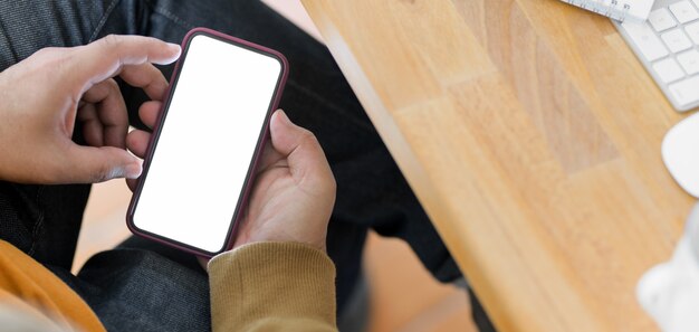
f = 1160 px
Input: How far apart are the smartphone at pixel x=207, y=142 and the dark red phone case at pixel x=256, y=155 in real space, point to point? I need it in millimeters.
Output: 37 millimeters
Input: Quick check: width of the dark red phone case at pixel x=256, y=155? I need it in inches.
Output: 2.7 inches
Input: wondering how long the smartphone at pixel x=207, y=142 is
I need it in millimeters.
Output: 141 millimeters
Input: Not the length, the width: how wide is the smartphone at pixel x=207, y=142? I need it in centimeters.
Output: 7.1 centimeters
